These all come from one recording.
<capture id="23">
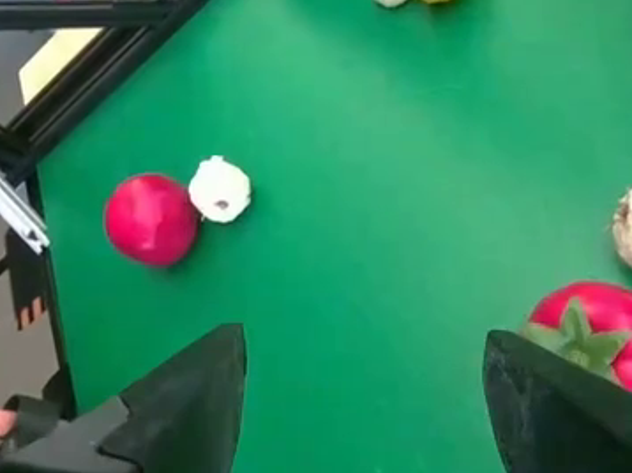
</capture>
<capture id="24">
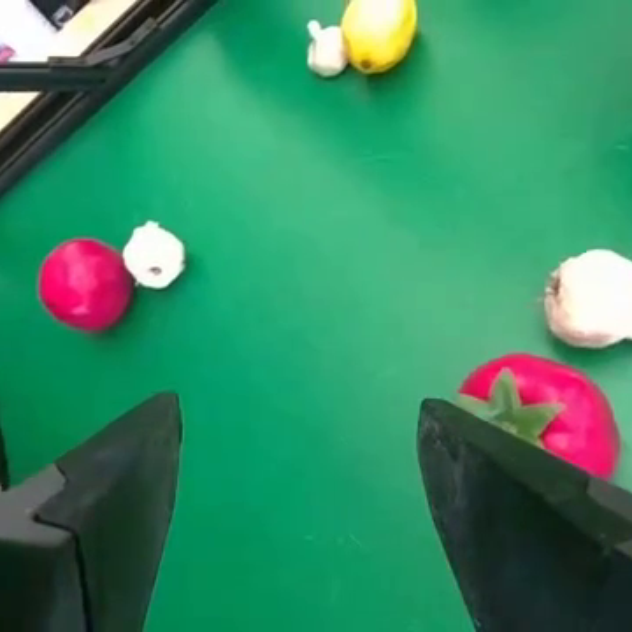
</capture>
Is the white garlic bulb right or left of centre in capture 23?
left
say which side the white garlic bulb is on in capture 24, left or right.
left
